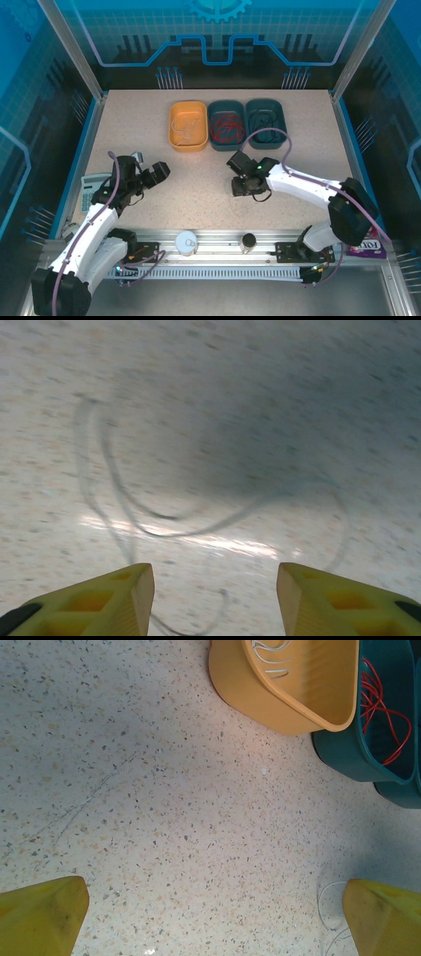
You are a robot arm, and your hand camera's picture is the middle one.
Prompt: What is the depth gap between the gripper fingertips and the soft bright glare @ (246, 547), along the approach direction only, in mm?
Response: 51 millimetres

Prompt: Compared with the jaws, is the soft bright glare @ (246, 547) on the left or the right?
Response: right

